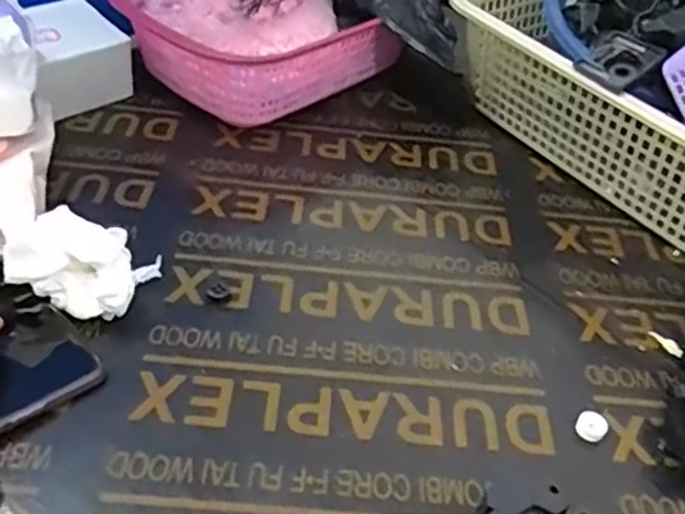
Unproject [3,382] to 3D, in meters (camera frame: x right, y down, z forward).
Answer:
(-0.217, 0.080, 0.460)

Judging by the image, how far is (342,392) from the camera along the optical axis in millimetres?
462

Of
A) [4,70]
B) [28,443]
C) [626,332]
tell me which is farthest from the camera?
[626,332]

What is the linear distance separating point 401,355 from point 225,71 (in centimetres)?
30.5

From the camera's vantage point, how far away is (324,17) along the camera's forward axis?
0.708 m

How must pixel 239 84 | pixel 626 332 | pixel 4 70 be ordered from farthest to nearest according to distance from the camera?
pixel 239 84
pixel 626 332
pixel 4 70

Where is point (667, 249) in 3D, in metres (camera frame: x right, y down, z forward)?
(0.274, -0.006, 0.606)

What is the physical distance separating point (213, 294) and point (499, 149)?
337mm

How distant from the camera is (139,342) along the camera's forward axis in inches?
18.78

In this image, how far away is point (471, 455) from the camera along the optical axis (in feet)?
1.442

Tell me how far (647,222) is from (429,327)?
0.775 feet

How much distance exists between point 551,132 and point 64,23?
1.505ft

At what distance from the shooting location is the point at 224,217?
0.579m

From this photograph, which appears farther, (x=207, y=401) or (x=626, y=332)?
(x=626, y=332)

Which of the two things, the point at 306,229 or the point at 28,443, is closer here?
the point at 28,443

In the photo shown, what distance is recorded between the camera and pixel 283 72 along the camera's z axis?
0.640m

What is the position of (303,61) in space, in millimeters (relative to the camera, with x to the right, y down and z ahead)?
(-35, -176, 647)

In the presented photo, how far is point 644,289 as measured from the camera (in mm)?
565

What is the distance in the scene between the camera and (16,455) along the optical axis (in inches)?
16.07

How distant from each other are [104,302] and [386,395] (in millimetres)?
192

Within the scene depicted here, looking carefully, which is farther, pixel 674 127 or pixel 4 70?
pixel 674 127

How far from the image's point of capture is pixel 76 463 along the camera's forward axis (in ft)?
1.349

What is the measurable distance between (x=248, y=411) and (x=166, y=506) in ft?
0.250
